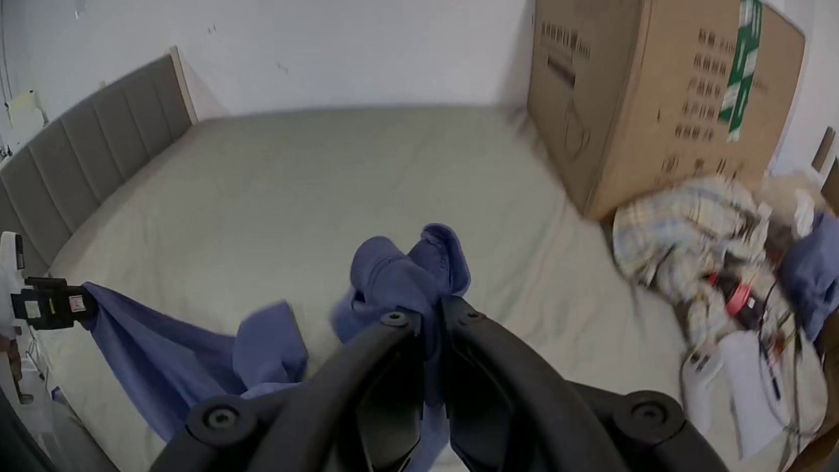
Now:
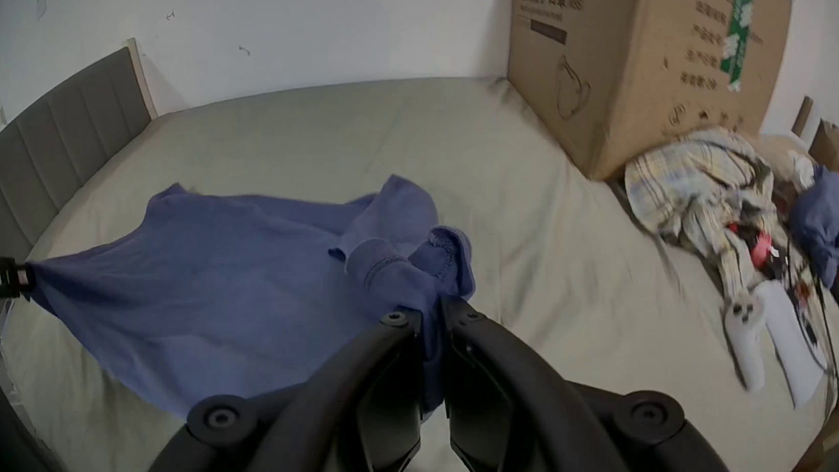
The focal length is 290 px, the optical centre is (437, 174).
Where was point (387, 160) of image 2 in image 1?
[406, 186]
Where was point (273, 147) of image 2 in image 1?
[305, 167]
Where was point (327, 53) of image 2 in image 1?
[358, 75]
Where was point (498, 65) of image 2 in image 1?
[520, 94]
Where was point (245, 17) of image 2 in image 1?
[282, 37]
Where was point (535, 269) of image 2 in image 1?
[514, 298]
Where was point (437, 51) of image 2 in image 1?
[461, 79]
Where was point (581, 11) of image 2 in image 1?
[587, 58]
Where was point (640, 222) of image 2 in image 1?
[620, 266]
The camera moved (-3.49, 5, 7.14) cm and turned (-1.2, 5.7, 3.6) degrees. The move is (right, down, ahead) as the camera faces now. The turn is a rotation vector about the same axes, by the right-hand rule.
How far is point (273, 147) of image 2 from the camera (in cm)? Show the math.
In image 1: (305, 167)
Lens distortion: too large to triangulate
Depth by eye ≈ 56.5 cm
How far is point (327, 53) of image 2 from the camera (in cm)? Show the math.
In image 1: (358, 75)
Lens distortion: too large to triangulate
Depth by eye ≈ 87.7 cm
